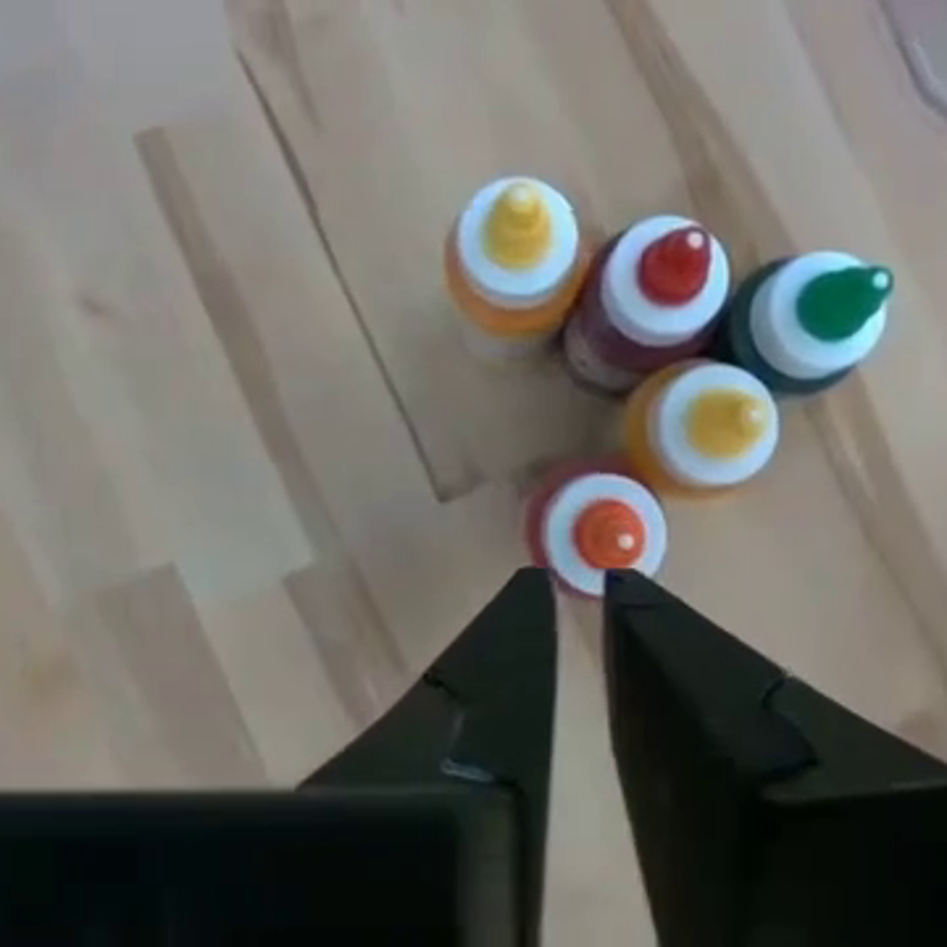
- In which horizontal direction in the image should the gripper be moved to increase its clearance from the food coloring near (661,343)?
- left
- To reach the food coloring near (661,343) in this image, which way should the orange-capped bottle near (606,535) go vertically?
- up
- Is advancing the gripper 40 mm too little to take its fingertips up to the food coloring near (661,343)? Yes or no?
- yes
